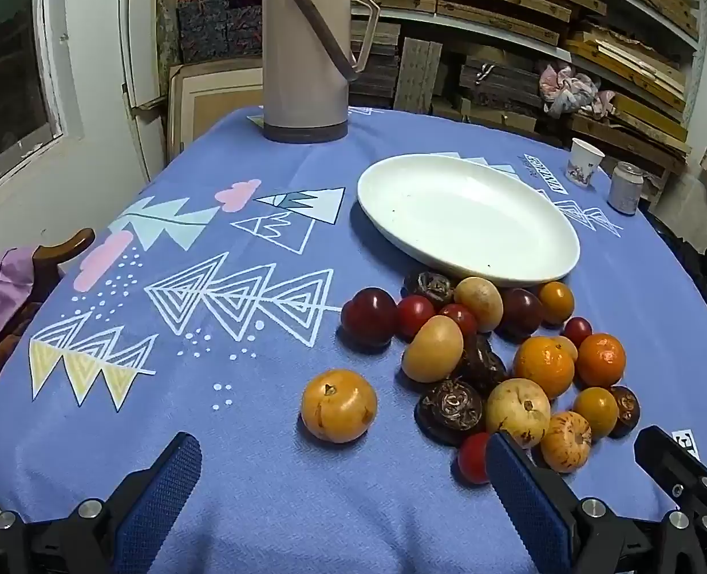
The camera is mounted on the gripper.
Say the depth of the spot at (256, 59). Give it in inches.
Maybe 49.1 inches.
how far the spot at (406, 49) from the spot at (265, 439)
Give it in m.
They're about 1.564 meters apart.
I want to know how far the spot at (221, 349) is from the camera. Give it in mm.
The spot at (221, 349) sits about 242 millimeters away.
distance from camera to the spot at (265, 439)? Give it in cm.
Depth: 19.4 centimeters.
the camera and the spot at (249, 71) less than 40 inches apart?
No
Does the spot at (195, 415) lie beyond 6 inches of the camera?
Yes
